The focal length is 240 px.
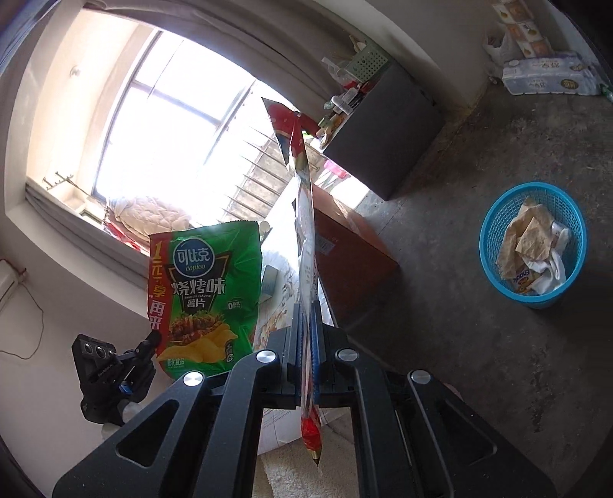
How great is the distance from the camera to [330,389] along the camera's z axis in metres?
0.073

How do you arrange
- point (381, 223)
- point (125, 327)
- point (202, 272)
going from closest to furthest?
point (202, 272) < point (381, 223) < point (125, 327)

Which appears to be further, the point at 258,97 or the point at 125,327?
the point at 258,97

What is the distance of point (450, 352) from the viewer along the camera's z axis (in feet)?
1.722

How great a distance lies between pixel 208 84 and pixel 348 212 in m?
2.006

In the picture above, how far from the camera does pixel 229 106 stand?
6.225ft

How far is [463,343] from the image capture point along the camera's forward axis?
0.503 metres

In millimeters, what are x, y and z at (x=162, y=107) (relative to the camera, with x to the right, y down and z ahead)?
(-1456, -1506, 1736)

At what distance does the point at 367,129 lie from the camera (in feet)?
2.961

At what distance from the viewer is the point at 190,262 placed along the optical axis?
302 mm

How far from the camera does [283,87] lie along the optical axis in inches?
39.88

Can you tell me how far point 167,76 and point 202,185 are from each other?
130.2 cm

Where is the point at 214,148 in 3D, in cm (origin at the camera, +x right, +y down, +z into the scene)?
(-87.3, -102.7, 199.9)

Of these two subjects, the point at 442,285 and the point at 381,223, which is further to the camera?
the point at 381,223

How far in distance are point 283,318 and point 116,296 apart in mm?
1434

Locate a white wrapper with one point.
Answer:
(304,214)

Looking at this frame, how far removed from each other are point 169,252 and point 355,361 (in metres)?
0.305

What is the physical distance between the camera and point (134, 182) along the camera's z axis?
1985mm

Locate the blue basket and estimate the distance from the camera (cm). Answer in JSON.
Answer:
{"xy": [494, 245], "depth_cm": 39.7}
